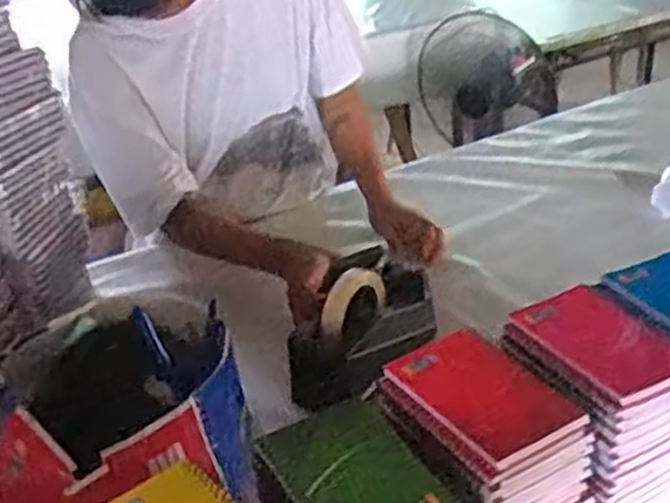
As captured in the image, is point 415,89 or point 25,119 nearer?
point 25,119

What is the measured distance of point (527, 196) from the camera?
135.0 cm

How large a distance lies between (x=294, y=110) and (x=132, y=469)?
63.3 cm

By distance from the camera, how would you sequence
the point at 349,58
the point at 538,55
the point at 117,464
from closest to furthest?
the point at 117,464 < the point at 349,58 < the point at 538,55

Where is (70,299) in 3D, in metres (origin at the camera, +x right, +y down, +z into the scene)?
(-0.324, 0.059, 1.080)

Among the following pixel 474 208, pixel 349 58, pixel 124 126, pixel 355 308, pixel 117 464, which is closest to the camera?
pixel 117 464

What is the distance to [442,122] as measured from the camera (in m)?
2.11

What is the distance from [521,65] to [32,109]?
51.42 inches

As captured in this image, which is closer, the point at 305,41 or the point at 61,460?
the point at 61,460

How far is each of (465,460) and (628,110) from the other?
1.23 m

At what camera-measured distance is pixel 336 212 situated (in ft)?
4.25

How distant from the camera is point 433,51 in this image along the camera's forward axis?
204.2 cm

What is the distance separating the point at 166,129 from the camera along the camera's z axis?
109.7cm

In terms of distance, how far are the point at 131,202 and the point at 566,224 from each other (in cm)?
59.9

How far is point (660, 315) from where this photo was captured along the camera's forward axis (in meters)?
0.67

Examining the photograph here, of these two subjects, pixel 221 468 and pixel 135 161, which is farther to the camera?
pixel 135 161

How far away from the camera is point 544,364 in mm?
636

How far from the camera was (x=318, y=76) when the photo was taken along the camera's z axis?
121.0 centimetres

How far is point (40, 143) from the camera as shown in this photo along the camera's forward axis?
3.270 ft

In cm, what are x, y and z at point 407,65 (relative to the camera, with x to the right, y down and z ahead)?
(17.6, -45.4, 209.2)

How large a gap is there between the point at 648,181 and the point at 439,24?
960 millimetres

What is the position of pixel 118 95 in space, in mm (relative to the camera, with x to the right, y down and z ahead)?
(-261, -189, 1065)

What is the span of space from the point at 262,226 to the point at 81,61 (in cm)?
32.1
